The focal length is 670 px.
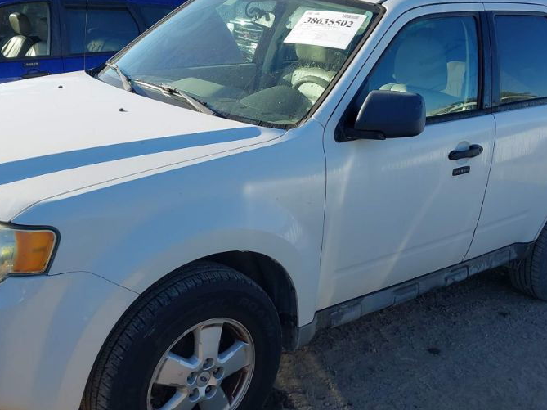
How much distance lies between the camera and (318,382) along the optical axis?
344 centimetres

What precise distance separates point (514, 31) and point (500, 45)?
0.22m

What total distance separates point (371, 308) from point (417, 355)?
67 centimetres

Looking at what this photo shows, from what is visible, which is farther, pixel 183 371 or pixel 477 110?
pixel 477 110

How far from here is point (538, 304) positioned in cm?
465

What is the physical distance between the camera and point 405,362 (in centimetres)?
373

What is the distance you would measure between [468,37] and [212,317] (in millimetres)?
2114

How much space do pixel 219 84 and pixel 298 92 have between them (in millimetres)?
425

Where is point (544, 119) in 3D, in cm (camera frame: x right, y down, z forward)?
(158, -50, 395)

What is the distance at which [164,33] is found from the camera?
3.76 m

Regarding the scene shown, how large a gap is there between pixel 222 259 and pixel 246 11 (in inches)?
60.4

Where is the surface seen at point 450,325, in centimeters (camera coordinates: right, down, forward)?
(109, 75, 423)

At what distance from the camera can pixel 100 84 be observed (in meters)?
3.46

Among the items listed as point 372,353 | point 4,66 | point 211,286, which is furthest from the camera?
point 4,66

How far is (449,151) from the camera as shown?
335 centimetres

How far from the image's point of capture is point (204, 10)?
12.5 ft

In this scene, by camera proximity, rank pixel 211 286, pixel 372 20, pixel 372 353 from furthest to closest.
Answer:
pixel 372 353 > pixel 372 20 > pixel 211 286

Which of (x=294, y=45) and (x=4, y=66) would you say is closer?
(x=294, y=45)

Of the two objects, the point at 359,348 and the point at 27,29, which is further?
the point at 27,29

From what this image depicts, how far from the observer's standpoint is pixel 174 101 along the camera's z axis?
3122mm

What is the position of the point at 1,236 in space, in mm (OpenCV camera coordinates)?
(-852, 97, 2081)

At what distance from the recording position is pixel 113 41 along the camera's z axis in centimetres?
639

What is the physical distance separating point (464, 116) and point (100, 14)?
13.5 feet
